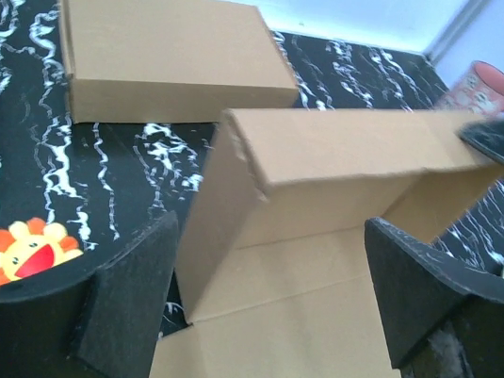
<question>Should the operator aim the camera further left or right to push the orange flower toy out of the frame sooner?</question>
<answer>right</answer>
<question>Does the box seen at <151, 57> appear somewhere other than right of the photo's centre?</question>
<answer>yes</answer>
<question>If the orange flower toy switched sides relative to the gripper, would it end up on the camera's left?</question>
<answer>no</answer>
